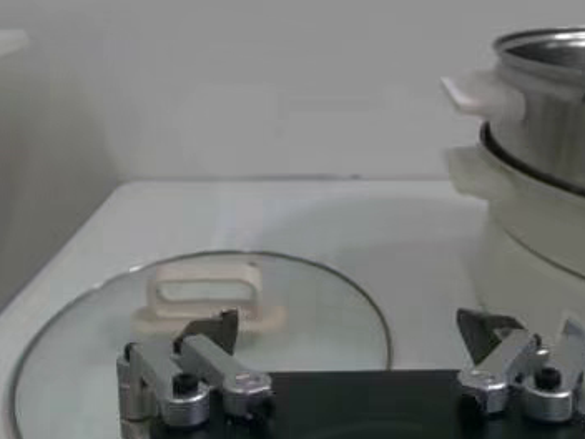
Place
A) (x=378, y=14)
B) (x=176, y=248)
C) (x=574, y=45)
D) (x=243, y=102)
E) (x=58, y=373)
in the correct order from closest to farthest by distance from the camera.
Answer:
(x=58, y=373) < (x=574, y=45) < (x=176, y=248) < (x=378, y=14) < (x=243, y=102)

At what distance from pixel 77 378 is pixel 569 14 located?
654 mm

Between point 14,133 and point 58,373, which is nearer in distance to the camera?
point 58,373

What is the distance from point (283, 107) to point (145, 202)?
214 mm

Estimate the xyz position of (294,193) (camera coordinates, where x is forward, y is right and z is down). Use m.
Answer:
(0.707, 0.004, -0.034)

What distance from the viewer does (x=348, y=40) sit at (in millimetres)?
668

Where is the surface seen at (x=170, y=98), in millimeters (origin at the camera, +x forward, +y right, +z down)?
(716, -159, -158)

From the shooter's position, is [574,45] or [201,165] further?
[201,165]

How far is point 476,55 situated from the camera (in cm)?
66.4

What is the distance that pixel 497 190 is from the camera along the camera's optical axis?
37.3cm

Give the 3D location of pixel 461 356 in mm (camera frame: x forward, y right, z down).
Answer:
(420, 131, 105)

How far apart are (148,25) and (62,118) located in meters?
0.177

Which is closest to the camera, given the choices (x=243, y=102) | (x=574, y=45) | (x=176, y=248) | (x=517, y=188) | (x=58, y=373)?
(x=517, y=188)

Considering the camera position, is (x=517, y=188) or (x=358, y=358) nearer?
(x=517, y=188)

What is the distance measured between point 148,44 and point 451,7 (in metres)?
0.378

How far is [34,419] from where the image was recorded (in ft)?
1.251

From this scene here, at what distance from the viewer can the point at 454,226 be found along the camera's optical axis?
612 mm

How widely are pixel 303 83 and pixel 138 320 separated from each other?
0.380 metres

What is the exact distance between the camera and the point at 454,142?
71.6 cm

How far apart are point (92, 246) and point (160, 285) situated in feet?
0.730

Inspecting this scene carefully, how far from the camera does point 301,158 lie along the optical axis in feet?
2.431

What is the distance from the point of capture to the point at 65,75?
71.0cm

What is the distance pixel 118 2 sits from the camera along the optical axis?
0.666 meters
